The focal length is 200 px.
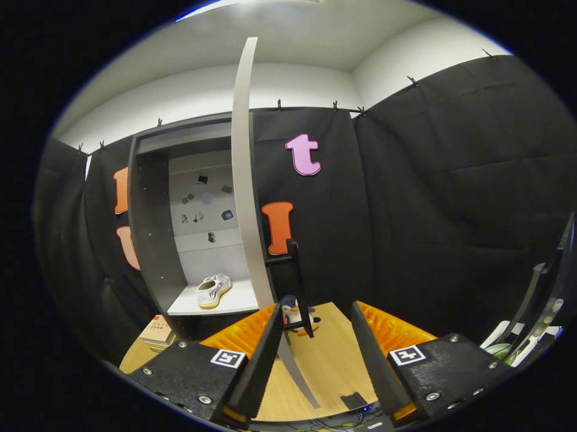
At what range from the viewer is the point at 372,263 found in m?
1.176

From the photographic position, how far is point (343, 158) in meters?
1.183

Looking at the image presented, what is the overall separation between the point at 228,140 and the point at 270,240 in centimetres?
66.1

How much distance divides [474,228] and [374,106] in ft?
3.430

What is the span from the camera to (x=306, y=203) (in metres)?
1.125

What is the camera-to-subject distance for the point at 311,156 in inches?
45.20

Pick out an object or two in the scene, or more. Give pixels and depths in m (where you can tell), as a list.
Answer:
- yellowish sole [209,306]: 0.492 m
- small penguin toy [291,312]
- dark shoe cabinet [150,227]: 0.527 m
- dark upright stand [540,300]

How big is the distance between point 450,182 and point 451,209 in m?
0.142

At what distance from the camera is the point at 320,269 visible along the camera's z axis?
3.661ft

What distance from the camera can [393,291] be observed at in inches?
39.72

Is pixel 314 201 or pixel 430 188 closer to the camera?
pixel 430 188

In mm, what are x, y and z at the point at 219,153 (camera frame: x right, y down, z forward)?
(-310, -313, 788)

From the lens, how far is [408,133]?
0.813 metres

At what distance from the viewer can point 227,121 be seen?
52.6cm

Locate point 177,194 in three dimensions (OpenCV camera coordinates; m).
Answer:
(-0.475, -0.109, 0.742)

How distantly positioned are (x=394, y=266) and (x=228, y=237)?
0.931 metres
